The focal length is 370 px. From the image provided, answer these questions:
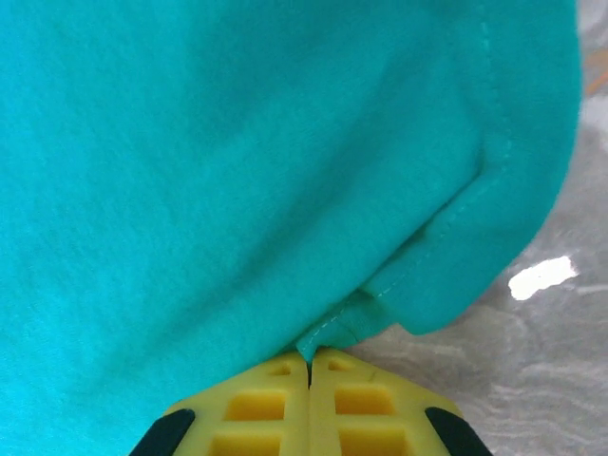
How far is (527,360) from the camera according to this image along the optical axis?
0.08 meters

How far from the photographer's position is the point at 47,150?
8.9 centimetres

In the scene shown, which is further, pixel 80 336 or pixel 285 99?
pixel 80 336

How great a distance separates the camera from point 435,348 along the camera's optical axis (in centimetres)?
8.8

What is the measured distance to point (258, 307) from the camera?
8.7cm

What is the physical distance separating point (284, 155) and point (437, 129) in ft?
0.10

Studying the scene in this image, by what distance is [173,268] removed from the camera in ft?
0.29

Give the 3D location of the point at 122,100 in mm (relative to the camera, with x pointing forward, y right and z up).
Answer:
(84, -42, 29)

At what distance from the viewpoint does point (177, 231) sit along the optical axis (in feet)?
0.29

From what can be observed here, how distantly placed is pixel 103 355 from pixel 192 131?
0.07m

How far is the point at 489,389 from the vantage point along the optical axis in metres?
0.09

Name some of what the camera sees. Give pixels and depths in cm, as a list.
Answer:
- t-shirt (237, 171): 8.3 cm

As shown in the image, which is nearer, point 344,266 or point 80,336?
point 344,266

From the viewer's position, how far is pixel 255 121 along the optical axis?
8.1 centimetres

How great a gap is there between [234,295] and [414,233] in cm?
4.4

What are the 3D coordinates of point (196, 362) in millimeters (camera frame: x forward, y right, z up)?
(95, -28, -34)

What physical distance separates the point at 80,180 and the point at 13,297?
40 millimetres

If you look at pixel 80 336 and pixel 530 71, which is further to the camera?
pixel 80 336
